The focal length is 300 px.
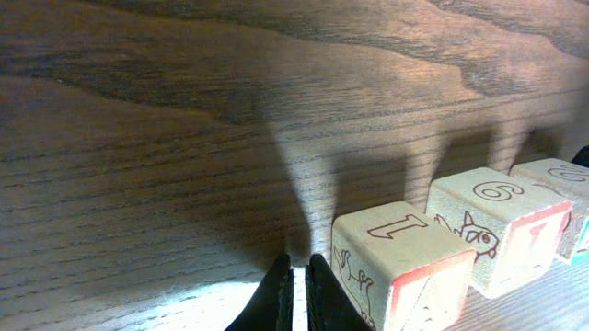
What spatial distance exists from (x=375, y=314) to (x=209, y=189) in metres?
0.056

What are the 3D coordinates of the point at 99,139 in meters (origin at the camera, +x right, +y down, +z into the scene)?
(-0.043, -0.006, 0.064)

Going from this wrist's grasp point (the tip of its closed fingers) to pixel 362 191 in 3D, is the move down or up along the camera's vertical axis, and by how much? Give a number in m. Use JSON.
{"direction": "up", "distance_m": 0.025}

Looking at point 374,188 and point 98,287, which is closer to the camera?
point 98,287

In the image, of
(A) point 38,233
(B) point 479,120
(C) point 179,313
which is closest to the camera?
(A) point 38,233

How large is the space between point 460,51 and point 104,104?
0.100 meters

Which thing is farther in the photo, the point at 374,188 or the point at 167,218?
the point at 374,188

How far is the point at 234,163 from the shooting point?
78mm

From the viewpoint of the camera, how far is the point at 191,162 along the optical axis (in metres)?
0.073

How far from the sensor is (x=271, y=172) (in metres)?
0.083

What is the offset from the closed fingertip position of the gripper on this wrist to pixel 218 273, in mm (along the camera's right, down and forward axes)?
(-22, -2, -8)

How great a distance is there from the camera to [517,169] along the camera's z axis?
0.125 meters

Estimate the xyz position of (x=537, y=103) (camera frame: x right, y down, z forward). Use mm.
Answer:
(97, -25, 119)

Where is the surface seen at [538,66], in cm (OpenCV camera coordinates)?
(9.1, -3.7, 11.1)

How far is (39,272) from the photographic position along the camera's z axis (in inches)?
2.70

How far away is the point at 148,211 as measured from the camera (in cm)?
7.4

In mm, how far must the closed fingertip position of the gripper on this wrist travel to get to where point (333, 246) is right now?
15

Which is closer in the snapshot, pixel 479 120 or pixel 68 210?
pixel 68 210

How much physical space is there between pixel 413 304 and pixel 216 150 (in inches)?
2.59

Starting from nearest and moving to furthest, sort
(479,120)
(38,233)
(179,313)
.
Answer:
(38,233) < (179,313) < (479,120)

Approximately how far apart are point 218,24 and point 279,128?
1.12 inches

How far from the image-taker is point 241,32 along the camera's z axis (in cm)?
6.8

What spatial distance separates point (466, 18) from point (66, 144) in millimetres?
112

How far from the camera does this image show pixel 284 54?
73 millimetres

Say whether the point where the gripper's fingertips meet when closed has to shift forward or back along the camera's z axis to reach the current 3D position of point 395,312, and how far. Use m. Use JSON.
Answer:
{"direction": "back", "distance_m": 0.018}

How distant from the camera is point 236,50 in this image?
0.068 meters

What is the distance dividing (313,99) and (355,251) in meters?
0.044
